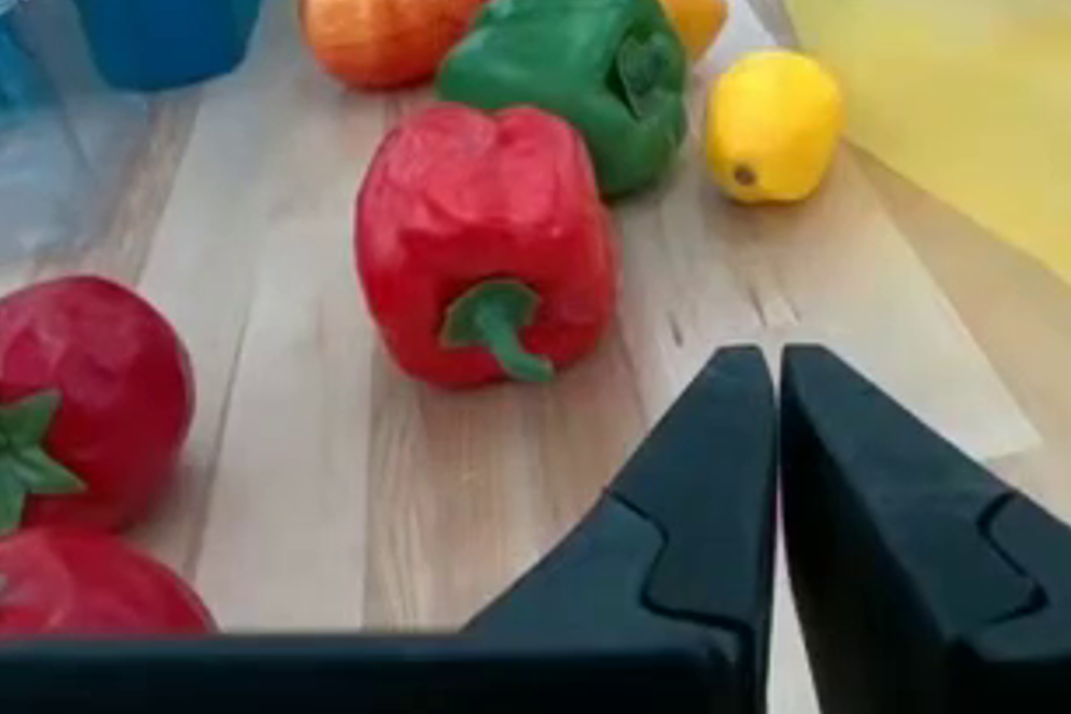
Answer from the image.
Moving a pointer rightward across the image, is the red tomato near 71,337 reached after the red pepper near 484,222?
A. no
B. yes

A.

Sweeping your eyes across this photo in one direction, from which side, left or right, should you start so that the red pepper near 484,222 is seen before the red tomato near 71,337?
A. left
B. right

B.

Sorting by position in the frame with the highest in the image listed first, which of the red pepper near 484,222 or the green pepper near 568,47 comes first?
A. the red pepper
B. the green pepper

B.

